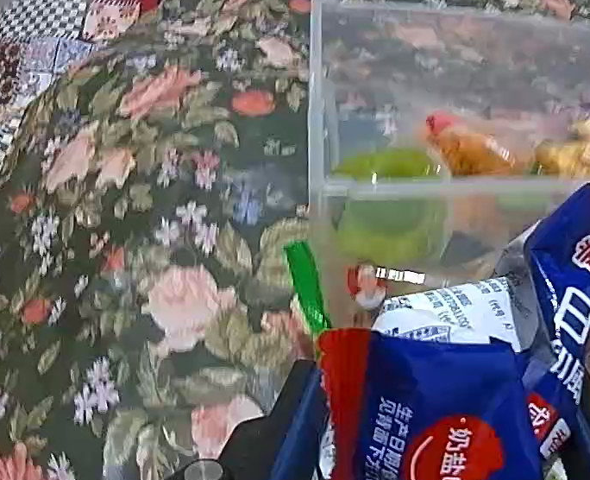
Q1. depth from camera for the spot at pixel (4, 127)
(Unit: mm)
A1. 626 mm

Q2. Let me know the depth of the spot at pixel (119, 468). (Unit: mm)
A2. 176 mm

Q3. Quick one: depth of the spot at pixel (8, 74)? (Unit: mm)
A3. 835 mm

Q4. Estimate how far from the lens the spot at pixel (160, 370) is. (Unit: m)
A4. 0.207 m

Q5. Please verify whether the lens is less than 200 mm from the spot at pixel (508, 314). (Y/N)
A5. Y

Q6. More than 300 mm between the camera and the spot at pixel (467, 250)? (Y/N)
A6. N

